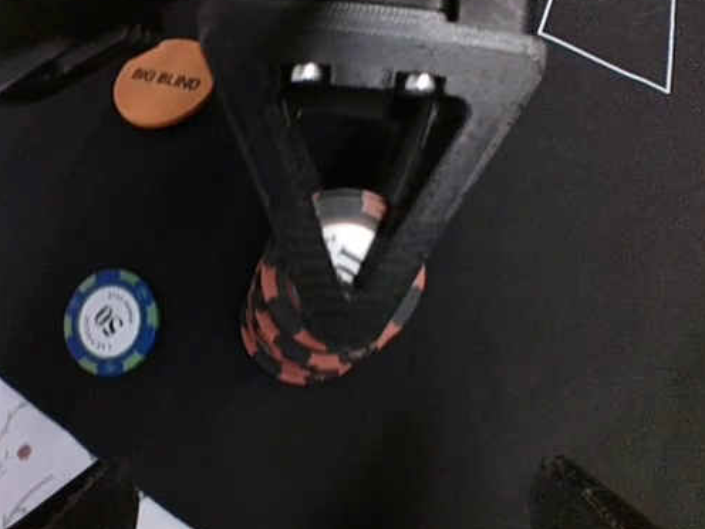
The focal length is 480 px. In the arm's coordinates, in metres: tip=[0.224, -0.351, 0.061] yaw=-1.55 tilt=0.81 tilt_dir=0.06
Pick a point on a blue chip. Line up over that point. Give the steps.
Blue chip: pixel (111, 326)
Where the gripper would land: (342, 468)
Error right in the picture ~ -0.083 m
Error up in the picture ~ 0.045 m
Picture right, in the arm's axes = (cos(yaw), sin(yaw)) = (cos(-1.55), sin(-1.55)) = (0.021, -1.000)
Picture up, in the arm's axes = (-sin(yaw), cos(yaw)) = (1.000, 0.021)
Move = error right * picture right + error up * picture up = -0.083 * (0.021, -1.000) + 0.045 * (1.000, 0.021) = (0.043, 0.084) m
Target = tip + move = (0.224, -0.351) + (0.043, 0.084) = (0.267, -0.267) m
Distance to move = sqrt(0.043**2 + 0.084**2) = 0.094 m
Lined up before moving (within 0.02 m)? 0.094 >= 0.02, so no
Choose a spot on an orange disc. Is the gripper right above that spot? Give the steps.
Orange disc: pixel (164, 84)
Where the gripper would land: (342, 468)
Error right in the picture ~ -0.077 m
Error up in the picture ~ 0.151 m
Picture right, in the arm's axes = (cos(yaw), sin(yaw)) = (cos(-1.55), sin(-1.55)) = (0.021, -1.000)
Picture up, in the arm's axes = (-sin(yaw), cos(yaw)) = (1.000, 0.021)
Move = error right * picture right + error up * picture up = -0.077 * (0.021, -1.000) + 0.151 * (1.000, 0.021) = (0.149, 0.080) m
Target = tip + move = (0.224, -0.351) + (0.149, 0.080) = (0.373, -0.271) m
Distance to move = sqrt(0.149**2 + 0.080**2) = 0.169 m
Lined up (within 0.02 m)? 0.169 >= 0.02, so no
